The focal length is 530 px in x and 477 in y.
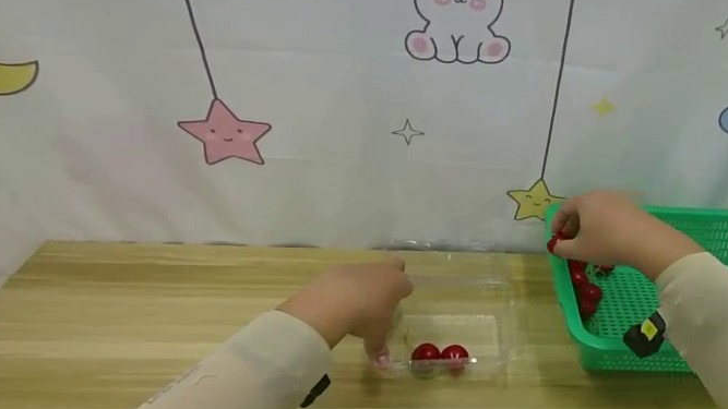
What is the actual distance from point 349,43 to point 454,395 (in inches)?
17.73

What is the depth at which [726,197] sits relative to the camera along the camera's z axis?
0.670 metres

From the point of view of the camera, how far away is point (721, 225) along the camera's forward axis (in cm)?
66.9

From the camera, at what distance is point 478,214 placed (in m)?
0.760

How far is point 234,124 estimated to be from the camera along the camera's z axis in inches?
27.10

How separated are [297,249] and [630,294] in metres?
0.481

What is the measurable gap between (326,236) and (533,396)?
381 mm

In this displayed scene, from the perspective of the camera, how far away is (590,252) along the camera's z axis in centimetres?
50.8

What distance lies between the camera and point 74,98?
69.9 cm

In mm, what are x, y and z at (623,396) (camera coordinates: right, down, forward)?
(292, 245, 564)

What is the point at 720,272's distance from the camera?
0.394 m

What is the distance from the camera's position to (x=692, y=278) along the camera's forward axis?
1.306 ft

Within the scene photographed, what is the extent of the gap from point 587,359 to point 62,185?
0.702 m

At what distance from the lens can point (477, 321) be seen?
665mm

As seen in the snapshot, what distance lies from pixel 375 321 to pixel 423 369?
0.501 feet

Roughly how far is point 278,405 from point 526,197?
452 mm

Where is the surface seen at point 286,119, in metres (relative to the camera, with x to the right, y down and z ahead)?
(-0.090, -0.114, 0.680)

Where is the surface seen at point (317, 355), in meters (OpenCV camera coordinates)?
(-0.036, 0.135, 0.451)
